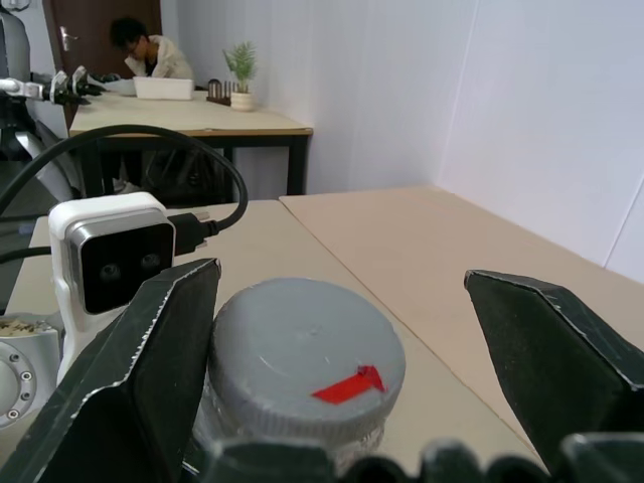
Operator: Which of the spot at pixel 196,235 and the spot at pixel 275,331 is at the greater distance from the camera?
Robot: The spot at pixel 196,235.
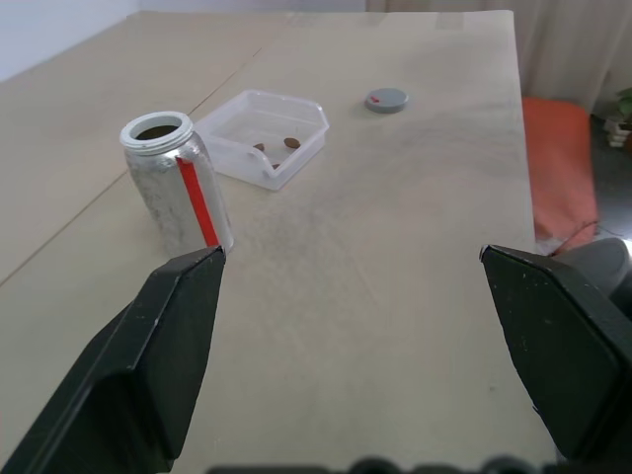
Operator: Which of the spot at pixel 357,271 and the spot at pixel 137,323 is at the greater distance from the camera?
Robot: The spot at pixel 357,271.
